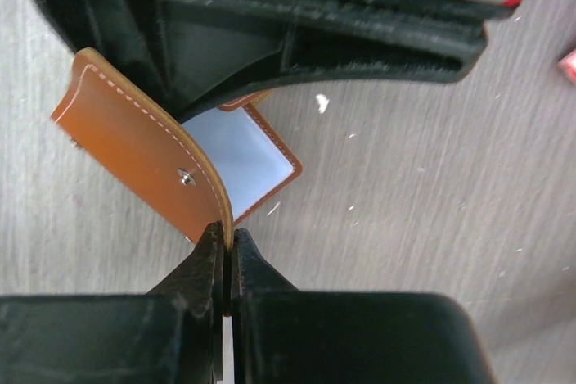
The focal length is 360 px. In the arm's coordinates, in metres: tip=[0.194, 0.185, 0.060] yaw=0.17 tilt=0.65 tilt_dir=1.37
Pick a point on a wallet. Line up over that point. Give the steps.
Wallet: at (205, 167)
Going straight down, the gripper lands at: (206, 201)
Gap right in the image ~ -0.013 m
Gap up in the image ~ 0.035 m
Image right, in the arm's axes = (cos(yaw), sin(yaw)) = (cos(0.17), sin(0.17)) = (0.986, 0.169)
Image up, in the arm's axes = (-sin(yaw), cos(yaw)) = (-0.169, 0.986)
Move = gap right * image right + gap up * image up = -0.013 * (0.986, 0.169) + 0.035 * (-0.169, 0.986) = (-0.019, 0.032) m
Target = tip + move = (0.194, 0.185) + (-0.019, 0.032) = (0.175, 0.217) m
Length of the move = sqrt((-0.019)**2 + 0.032**2) = 0.037 m
Lined up already (within 0.02 m)? 0.037 >= 0.02, so no
